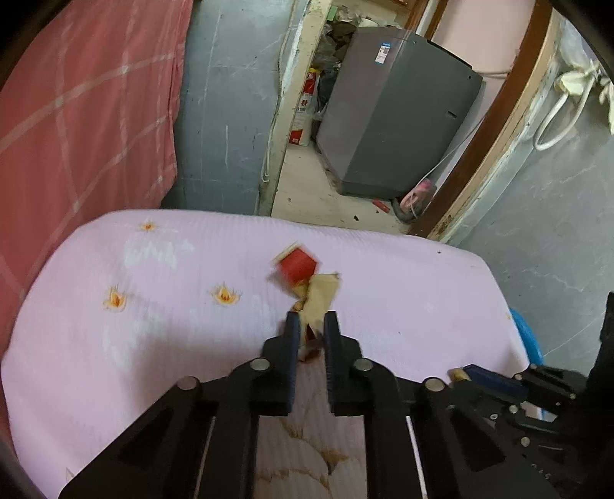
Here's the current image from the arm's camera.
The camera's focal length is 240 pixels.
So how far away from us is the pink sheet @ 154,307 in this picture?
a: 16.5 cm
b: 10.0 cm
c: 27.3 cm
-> b
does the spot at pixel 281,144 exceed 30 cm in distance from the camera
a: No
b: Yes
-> b
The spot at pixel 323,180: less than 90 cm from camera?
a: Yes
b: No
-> b
